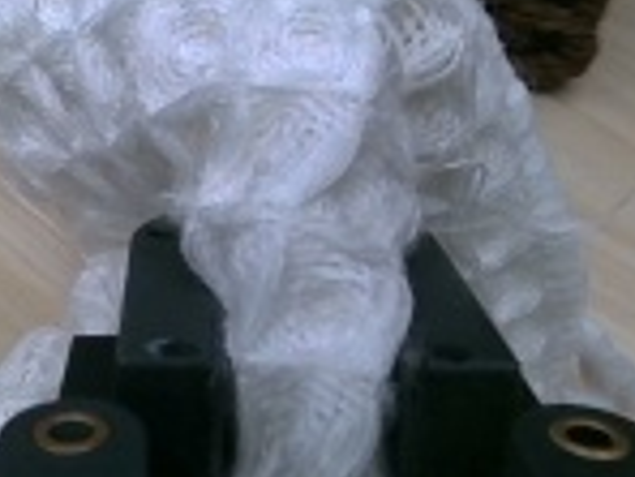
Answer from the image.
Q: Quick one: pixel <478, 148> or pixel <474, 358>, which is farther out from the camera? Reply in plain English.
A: Pixel <478, 148> is deeper.
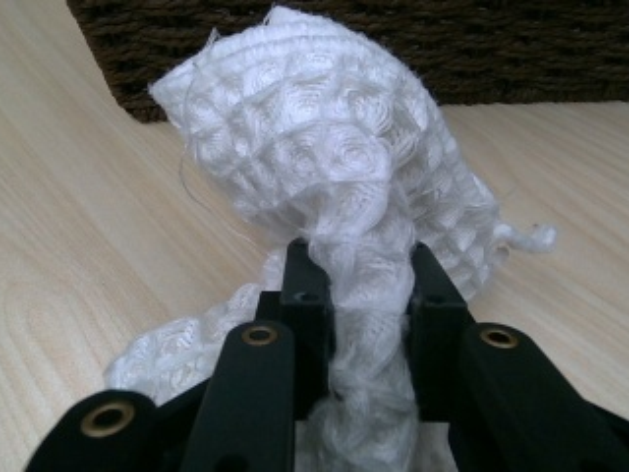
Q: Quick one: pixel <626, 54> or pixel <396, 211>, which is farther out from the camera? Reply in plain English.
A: Pixel <626, 54> is deeper.
